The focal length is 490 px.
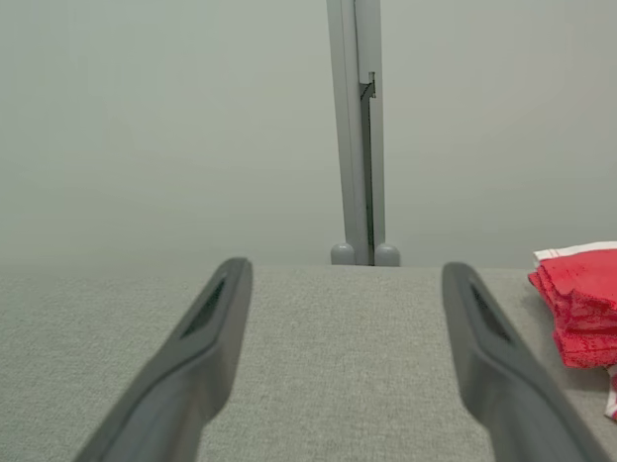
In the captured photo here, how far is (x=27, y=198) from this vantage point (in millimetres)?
889

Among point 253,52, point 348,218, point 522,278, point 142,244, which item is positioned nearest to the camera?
point 522,278

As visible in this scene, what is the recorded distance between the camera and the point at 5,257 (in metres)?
0.96

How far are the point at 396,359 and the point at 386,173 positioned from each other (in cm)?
43.0

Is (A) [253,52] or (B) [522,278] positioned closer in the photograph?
(B) [522,278]

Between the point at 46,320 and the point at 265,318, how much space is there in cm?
18.9

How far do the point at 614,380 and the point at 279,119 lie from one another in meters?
0.56

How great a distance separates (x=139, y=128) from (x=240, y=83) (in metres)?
0.18

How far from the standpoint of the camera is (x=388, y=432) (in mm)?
264

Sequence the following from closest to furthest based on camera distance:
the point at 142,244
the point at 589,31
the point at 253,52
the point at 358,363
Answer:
1. the point at 358,363
2. the point at 589,31
3. the point at 253,52
4. the point at 142,244

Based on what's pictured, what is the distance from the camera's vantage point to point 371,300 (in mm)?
400

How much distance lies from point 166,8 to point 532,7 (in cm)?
47.6

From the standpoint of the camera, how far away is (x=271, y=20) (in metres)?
0.66

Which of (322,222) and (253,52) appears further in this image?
(322,222)

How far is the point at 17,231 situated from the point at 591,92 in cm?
97.3

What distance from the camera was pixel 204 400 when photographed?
80 mm

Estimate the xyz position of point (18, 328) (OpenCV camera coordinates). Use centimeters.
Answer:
(-23.5, 8.0, 41.0)

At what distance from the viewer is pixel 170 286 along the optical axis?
1.520ft

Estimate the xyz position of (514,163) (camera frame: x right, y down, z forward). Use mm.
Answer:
(287, -95, 655)

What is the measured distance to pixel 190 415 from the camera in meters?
0.07

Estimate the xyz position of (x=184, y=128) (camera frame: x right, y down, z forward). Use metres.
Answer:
(-0.184, -0.155, 0.755)

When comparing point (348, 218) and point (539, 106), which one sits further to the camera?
point (348, 218)

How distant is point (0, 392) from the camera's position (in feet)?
1.10
